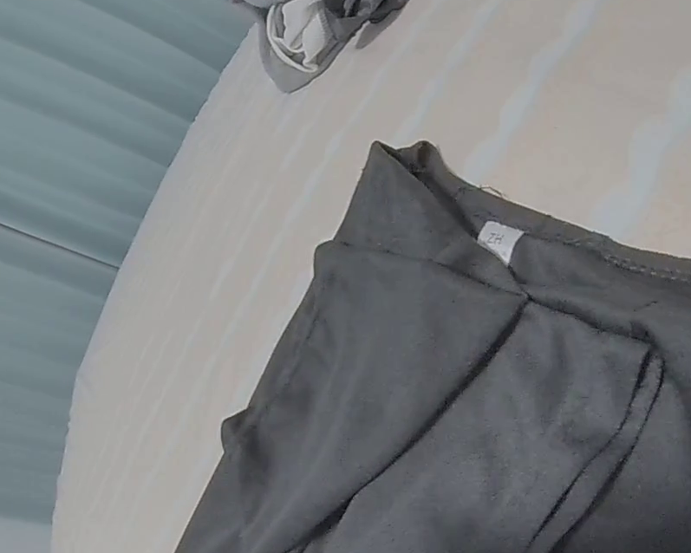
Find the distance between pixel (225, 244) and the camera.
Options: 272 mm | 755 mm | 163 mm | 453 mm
453 mm
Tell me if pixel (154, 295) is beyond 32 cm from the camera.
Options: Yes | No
Yes
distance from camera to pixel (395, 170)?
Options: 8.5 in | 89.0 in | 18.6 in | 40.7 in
8.5 in
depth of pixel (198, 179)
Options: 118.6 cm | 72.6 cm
72.6 cm
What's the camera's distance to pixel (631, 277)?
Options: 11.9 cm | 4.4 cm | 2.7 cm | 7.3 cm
11.9 cm
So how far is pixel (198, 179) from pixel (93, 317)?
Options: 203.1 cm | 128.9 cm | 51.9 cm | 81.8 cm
128.9 cm
